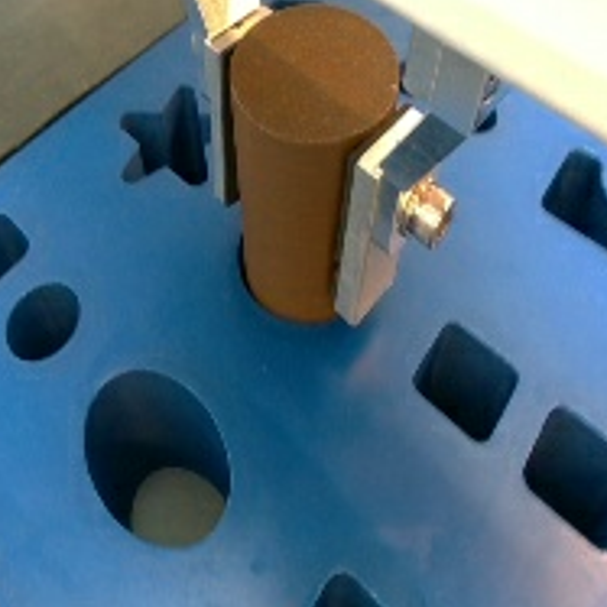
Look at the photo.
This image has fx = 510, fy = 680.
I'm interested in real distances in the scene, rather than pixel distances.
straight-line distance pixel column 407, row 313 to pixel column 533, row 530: 5.4 cm
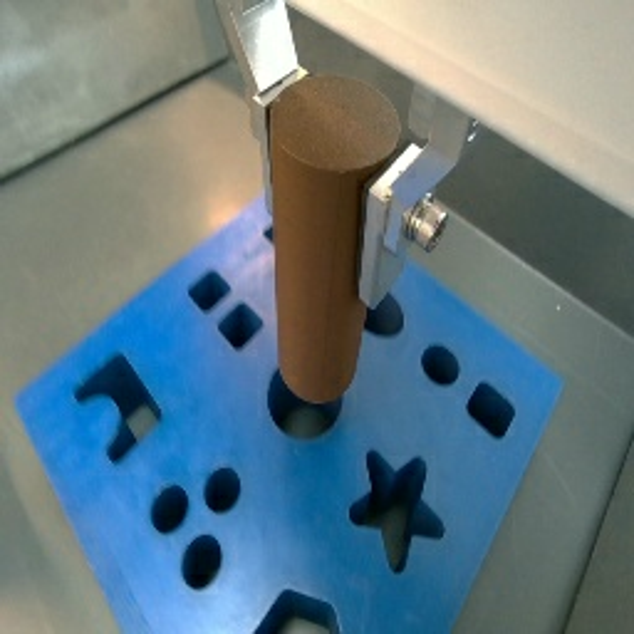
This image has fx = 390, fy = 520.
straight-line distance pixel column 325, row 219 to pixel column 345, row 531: 12.2 cm
